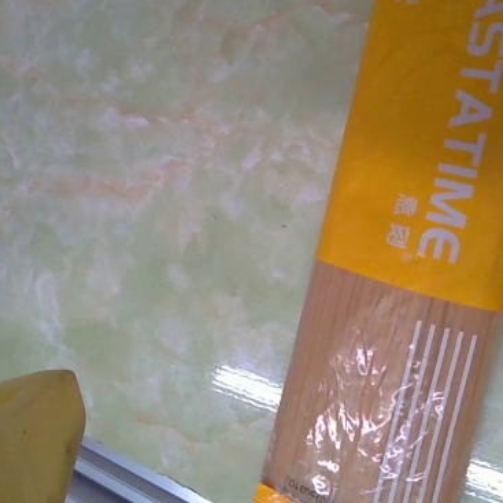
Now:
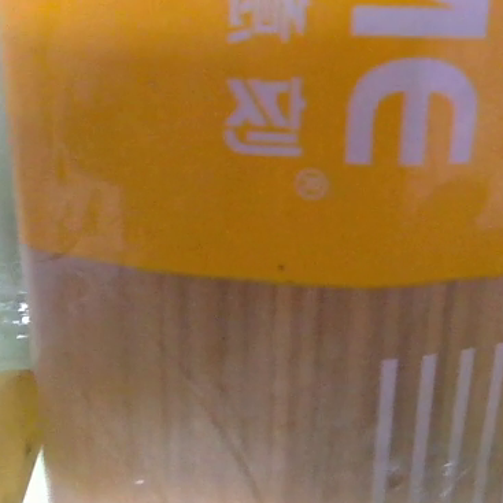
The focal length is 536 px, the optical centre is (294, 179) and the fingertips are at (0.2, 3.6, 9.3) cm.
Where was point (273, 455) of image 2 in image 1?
[376, 346]
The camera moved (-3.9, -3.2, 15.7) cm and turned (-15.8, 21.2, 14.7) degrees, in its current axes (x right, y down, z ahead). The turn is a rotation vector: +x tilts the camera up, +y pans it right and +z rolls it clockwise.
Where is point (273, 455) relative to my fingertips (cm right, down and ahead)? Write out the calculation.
Match in image 1: (376, 346)
Lens distortion: small
Corrected for the turn = (376, 346) rotated by (15.8, -21.2, -14.7) degrees = (197, 193)
Parallax in y = 193 − 455 = -262 px
Pixels from centre = 193 − 179 = 14 px
Depth = (focal length × move down − pixels from centre × move ahead) / parallax = (536 × (-3.2) − 14 × 15.7) / (-262) = (-1715.2 − 219.8) / (-262) = -1935 / (-262) = 7.4 cm
Right of the camera = (x − centre x) × depth / focal length = (273 − 294) × 7.4 / 536 = -0.3 cm
Down from the camera = (y − centre y) × depth / focal length = (455 − 179) × 7.4 / 536 = 3.8 cm
From the fingertips = (right, down, depth) − fingertips = (-0.3, 3.8, 7.4) − (0.2, 3.6, 9.3) = (-0.5, 0.2, -1.9) cm
Between the fingers? yes
